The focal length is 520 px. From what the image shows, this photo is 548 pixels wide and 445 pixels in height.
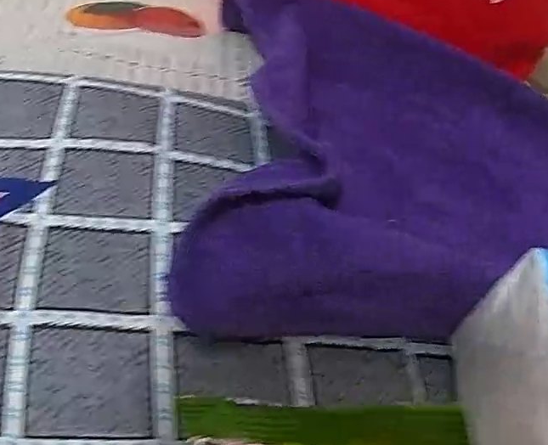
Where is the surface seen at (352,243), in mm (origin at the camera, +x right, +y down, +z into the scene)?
(23, 6, 154)

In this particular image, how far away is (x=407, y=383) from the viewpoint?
166 mm

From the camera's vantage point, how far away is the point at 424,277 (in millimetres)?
163

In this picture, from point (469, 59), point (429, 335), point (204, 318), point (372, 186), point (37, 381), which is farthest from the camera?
point (469, 59)

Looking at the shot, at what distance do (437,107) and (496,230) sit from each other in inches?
3.93

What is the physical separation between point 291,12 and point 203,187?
125 millimetres

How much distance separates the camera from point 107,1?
299 millimetres

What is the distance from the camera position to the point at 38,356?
13.4 centimetres

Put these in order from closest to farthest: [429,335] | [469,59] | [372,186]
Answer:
[429,335], [372,186], [469,59]

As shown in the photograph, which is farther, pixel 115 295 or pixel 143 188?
pixel 143 188

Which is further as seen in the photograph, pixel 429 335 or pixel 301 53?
pixel 301 53

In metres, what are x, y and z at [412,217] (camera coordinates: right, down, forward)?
(0.060, -0.003, 0.226)

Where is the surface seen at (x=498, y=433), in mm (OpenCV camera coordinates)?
(69, 62, 140)

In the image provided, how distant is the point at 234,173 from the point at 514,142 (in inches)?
8.19

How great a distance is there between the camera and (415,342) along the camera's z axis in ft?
0.589

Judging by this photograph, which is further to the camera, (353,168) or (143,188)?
(353,168)

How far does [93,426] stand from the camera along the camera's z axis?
0.409 feet

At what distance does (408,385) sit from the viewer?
165 millimetres

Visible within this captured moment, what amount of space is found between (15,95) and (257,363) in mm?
155

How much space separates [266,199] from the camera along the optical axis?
5.89 inches

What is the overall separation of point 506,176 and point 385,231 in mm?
167

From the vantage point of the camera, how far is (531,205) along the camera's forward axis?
27.7cm

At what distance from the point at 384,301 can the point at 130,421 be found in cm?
8.9
